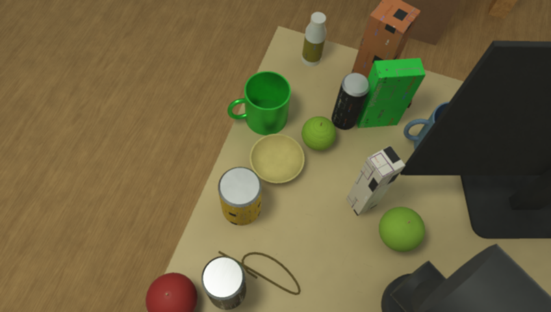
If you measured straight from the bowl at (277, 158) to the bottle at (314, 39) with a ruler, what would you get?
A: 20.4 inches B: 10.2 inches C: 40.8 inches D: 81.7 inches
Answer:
B
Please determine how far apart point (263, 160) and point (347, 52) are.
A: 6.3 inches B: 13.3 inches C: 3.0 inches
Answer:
B
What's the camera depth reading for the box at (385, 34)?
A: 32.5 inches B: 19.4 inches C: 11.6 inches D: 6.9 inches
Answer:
A
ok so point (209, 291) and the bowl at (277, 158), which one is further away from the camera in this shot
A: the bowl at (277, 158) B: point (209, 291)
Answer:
A
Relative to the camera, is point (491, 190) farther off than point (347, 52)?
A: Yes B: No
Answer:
B
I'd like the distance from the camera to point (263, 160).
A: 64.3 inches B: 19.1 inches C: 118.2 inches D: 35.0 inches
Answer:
D
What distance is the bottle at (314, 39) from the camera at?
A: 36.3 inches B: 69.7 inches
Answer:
A
